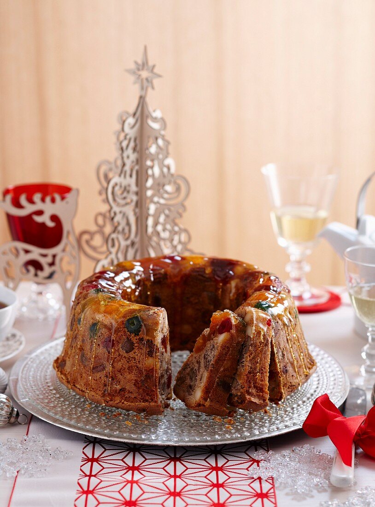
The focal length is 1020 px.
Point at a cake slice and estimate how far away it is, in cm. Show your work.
Location: (212, 365)
Edge pixels: (196, 409), (232, 312)
Span in the image = sqrt((232 - 196)**2 + (409 - 312)**2) = 103 px
Real span ~ 9.3 cm
Depth = focal length * real span / span in the image = 1020 * 9.3 / 103 = 92.1 cm
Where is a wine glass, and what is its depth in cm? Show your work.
Location: (300, 219)
Edge pixels: (297, 167), (304, 305)
Span in the image = sqrt((304 - 297)**2 + (305 - 167)**2) = 138 px
Real span ~ 17.5 cm
Depth = focal length * real span / span in the image = 1020 * 17.5 / 138 = 129.3 cm
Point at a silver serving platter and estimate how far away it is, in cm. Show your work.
Location: (172, 421)
Edge pixels: (14, 398), (339, 403)
Span in the image = sqrt((339 - 14)**2 + (403 - 398)**2) = 325 px
Real span ~ 29.1 cm
Depth = focal length * real span / span in the image = 1020 * 29.1 / 325 = 91.3 cm
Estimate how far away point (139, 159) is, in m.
1.213
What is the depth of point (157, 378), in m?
0.910
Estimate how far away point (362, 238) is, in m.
1.162
